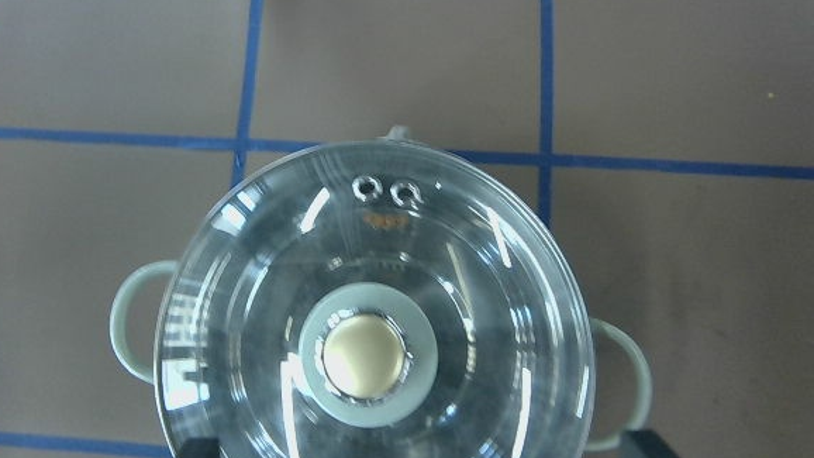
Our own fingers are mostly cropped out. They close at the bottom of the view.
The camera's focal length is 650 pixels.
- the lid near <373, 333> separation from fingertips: 15.1 centimetres
